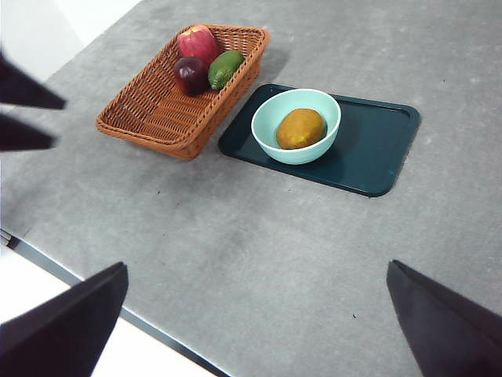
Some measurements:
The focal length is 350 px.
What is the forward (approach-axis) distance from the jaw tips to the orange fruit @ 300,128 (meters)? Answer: 0.370 meters
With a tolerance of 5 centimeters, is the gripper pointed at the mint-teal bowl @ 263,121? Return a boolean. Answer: True
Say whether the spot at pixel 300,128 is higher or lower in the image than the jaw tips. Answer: Higher
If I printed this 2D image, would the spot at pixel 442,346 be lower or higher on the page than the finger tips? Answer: Lower
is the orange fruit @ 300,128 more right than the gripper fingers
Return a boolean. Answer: True
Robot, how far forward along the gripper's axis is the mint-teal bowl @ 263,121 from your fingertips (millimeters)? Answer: 402 millimeters
